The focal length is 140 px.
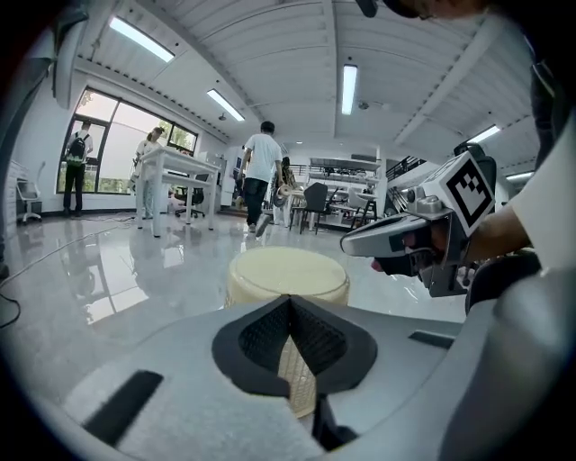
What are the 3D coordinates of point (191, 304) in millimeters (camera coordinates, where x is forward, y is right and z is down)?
(368, -326, 257)

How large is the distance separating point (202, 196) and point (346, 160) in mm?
3532

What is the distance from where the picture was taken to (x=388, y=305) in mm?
479

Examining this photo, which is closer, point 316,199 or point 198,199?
point 316,199

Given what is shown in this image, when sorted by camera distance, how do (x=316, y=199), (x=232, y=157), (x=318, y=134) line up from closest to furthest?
(x=316, y=199)
(x=318, y=134)
(x=232, y=157)

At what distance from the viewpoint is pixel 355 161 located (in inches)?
118.55

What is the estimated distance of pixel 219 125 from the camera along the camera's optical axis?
348.1 centimetres

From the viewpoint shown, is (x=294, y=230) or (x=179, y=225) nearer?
(x=179, y=225)

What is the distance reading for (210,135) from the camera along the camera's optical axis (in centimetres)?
366.7

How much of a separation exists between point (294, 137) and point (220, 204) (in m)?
3.272

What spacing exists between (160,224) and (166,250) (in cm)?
113.0

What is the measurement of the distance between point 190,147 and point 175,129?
2.389 ft

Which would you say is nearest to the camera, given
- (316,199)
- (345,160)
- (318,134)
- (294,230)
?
(316,199)

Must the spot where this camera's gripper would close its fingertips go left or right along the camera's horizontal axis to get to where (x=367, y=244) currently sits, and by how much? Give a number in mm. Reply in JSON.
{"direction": "right", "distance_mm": 82}

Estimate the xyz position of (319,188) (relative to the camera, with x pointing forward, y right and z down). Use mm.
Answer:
(1969, 466, -604)

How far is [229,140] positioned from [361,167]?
4.618 m

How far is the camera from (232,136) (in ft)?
13.897

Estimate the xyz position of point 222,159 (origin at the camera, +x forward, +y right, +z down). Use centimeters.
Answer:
(398.6, -215.9, -229.2)

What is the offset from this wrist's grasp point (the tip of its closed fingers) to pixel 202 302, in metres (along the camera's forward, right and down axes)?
(0.285, -0.304, 0.205)

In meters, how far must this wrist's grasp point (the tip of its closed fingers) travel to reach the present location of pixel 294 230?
2.403

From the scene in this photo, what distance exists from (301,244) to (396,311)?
3.683 feet

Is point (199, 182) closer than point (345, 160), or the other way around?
point (199, 182)

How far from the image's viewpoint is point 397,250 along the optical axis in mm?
123

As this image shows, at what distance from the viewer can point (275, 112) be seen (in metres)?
2.898

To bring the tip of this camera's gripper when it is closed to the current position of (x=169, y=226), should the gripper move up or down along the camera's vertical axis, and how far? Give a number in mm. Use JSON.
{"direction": "up", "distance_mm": 83}

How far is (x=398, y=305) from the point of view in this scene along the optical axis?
470 mm

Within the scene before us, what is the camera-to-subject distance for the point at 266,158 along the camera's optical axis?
1.604 m
